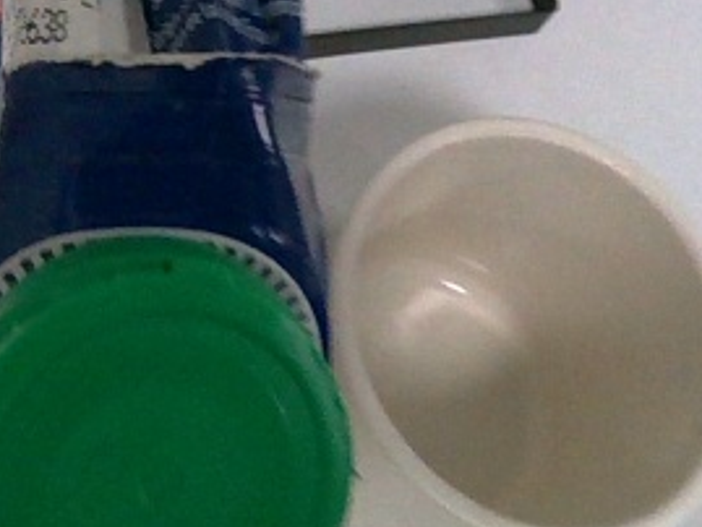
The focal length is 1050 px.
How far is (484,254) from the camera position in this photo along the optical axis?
301 mm

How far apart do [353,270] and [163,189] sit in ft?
0.472

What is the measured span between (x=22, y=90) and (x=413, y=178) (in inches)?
6.25

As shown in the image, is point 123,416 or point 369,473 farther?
point 369,473

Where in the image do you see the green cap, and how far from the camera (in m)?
(144, 517), 0.071 m

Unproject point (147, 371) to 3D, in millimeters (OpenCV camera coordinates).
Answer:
(-14, 7, 70)

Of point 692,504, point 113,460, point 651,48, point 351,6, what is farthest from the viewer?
point 651,48

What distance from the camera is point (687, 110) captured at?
37.5 cm

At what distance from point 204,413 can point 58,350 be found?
11 millimetres

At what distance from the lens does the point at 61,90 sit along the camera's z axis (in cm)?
8.2

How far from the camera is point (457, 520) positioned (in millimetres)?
208

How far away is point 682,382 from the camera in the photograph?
25.0 cm

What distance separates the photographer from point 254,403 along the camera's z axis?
2.86 inches

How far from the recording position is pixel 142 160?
7.8 centimetres

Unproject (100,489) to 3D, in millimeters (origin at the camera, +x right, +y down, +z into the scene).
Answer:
(-17, 15, 70)

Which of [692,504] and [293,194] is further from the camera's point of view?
[692,504]

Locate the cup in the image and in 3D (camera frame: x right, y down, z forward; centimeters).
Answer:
(536, 335), at (5.2, 2.0, 30.7)

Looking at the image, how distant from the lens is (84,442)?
0.228 feet

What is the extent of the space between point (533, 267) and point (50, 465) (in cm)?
23.5
